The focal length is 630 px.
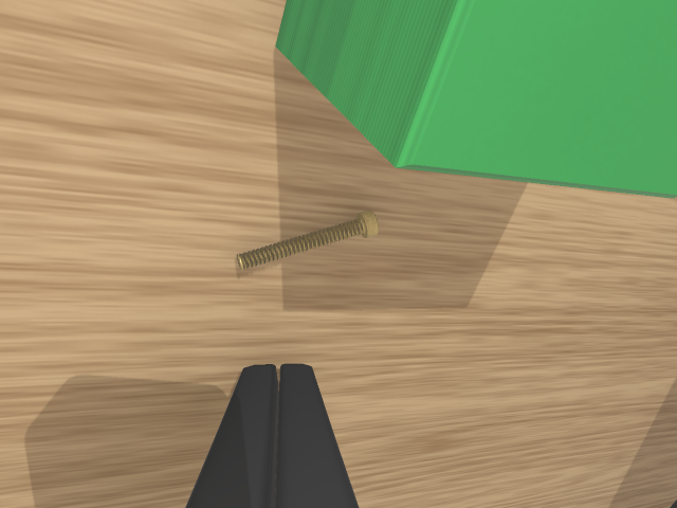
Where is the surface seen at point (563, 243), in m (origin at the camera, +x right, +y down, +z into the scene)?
(0.050, -0.002, 0.140)

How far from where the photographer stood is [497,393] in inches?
6.53

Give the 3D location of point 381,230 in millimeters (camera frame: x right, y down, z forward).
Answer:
(8, -4, 116)

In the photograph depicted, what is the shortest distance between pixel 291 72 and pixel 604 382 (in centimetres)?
14.3

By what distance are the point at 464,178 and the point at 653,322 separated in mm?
94

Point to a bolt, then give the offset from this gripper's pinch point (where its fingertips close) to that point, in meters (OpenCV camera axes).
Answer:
(311, 240), offset (0.007, -0.026, -0.016)

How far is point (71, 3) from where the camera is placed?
0.08m

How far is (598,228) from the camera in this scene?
0.14 metres

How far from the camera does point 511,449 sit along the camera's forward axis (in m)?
0.19

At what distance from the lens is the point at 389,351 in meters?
0.14

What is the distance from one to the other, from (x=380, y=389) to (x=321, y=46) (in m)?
0.09

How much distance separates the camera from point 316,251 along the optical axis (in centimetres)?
11.3

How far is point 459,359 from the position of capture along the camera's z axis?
0.15m

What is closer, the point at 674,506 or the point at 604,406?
the point at 604,406

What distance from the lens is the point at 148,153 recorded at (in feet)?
0.30

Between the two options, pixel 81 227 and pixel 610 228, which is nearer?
pixel 81 227

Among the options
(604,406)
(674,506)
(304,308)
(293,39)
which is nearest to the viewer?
(293,39)

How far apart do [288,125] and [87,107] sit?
0.095 feet
